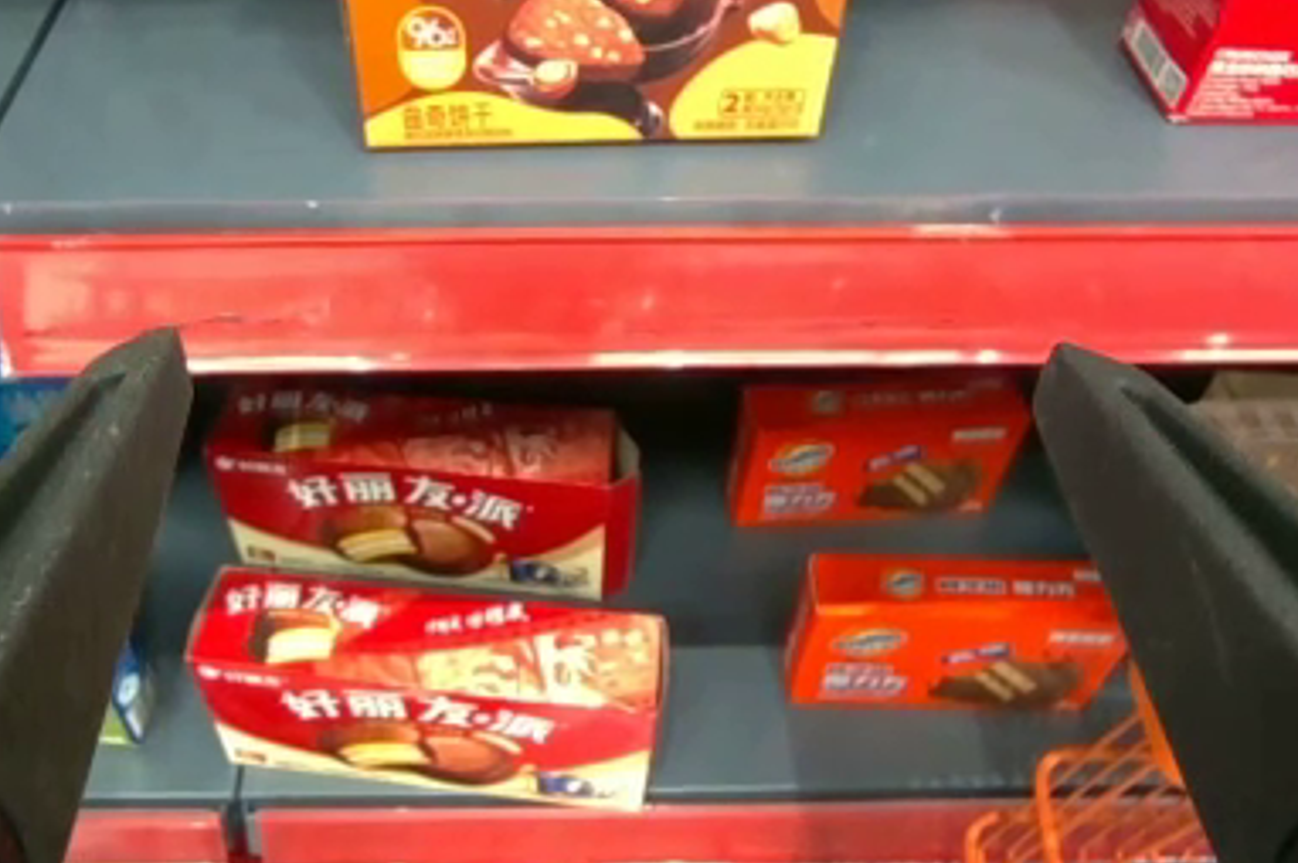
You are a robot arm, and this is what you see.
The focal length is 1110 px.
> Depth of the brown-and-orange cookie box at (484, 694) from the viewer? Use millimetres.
Estimated at 505 mm.
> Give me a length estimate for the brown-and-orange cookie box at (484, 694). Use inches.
I'd guess 8.7 in.
